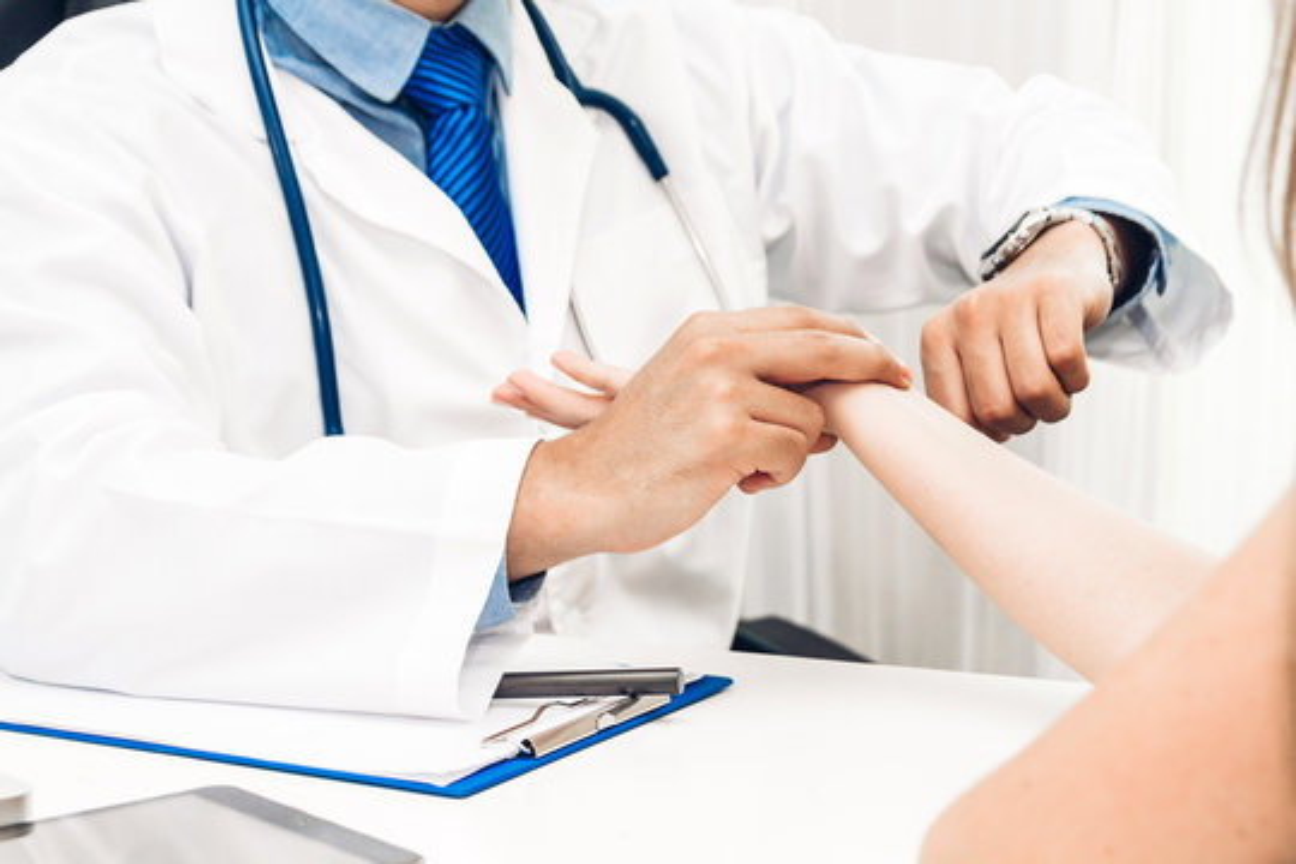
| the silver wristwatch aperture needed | 6.0 centimeters |
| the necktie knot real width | 4.6 centimeters |
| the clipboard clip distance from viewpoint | 91.8 centimeters |
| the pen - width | 1.1 centimeters |
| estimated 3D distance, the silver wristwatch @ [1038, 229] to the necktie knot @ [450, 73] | 36.2 centimeters |
